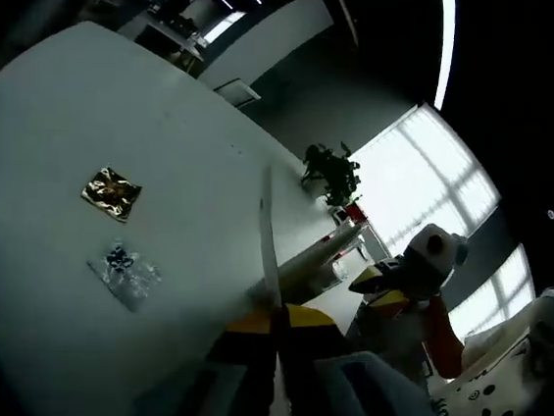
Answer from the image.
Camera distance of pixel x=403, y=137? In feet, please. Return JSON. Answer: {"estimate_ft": 7.4}
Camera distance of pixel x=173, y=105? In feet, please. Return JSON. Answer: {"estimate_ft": 1.5}
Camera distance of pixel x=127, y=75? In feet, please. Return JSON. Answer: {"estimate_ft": 1.1}
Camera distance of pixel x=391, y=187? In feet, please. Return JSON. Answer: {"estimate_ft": 7.5}
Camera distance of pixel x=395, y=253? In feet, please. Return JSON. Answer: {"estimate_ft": 7.1}
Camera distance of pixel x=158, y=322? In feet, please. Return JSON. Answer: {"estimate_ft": 0.5}
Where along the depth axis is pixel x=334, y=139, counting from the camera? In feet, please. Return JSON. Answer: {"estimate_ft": 8.7}
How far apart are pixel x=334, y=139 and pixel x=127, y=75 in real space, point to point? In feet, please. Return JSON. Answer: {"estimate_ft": 8.7}
